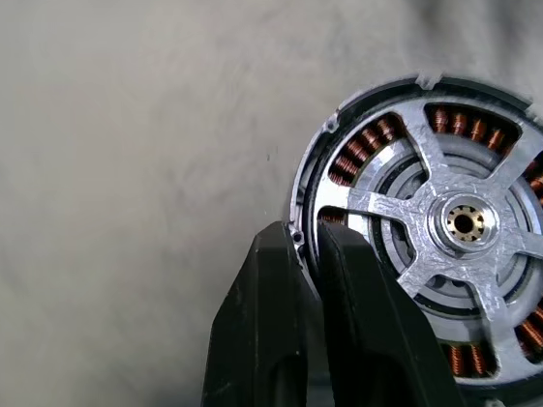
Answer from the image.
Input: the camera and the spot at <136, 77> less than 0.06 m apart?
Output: no
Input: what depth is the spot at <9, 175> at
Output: 0.099 m
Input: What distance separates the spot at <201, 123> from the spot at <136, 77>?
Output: 0.024 m
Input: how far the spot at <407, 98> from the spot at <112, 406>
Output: 0.113 m
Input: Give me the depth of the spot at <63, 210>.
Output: 0.099 m
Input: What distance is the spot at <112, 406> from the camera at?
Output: 0.091 m
